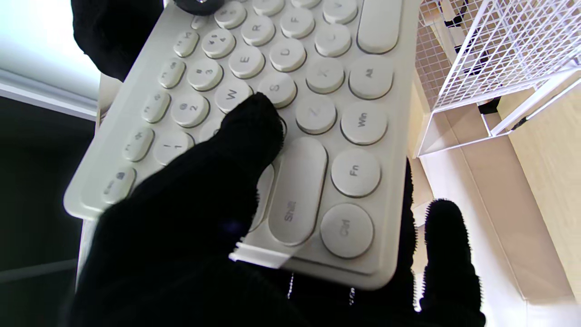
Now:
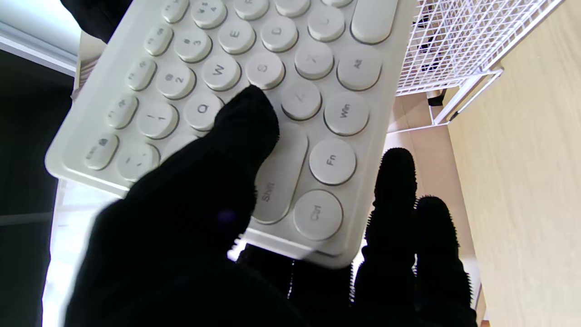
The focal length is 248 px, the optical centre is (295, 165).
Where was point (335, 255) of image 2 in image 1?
moved
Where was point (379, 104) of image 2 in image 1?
moved
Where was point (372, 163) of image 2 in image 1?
moved
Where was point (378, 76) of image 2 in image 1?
moved
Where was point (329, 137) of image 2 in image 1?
moved
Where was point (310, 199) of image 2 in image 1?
moved
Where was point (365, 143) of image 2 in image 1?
moved
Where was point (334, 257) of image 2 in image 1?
moved
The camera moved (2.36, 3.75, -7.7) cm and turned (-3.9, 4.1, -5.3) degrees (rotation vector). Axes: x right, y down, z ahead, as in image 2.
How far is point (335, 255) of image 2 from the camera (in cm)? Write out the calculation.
Same point in image 1: it moved, so can't triangulate
Estimated depth: about 9.7 cm
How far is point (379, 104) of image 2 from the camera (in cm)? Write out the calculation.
Same point in image 1: it moved, so can't triangulate
Estimated depth: about 11.5 cm
